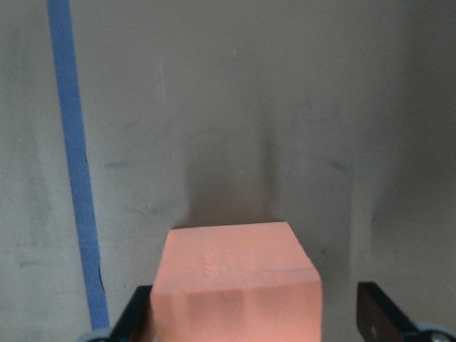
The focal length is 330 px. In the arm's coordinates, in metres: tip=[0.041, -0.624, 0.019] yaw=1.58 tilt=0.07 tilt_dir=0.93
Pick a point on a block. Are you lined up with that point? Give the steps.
Block: at (239, 285)
Spot straight below the gripper: (249, 271)
Offset right in the picture ≈ -0.010 m
Offset up in the picture ≈ 0.024 m, ignoring height (the point only appears below the landing spot because of the viewpoint)
Picture right, in the arm's axes = (cos(yaw), sin(yaw)) = (cos(1.58), sin(1.58)) = (-0.009, 1.000)
Picture up, in the arm's axes = (-sin(yaw), cos(yaw)) = (-1.000, -0.009)
Move = offset right × picture right + offset up × picture up = -0.010 × (-0.009, 1.000) + 0.024 × (-1.000, -0.009) = (-0.024, -0.010) m
Goal = tip + move = (0.041, -0.624) + (-0.024, -0.010) = (0.017, -0.634) m
Length of the move = √((-0.024)² + (-0.010)²) = 0.026 m
Lined up (within 0.02 m)? 0.026 ≥ 0.02, so no
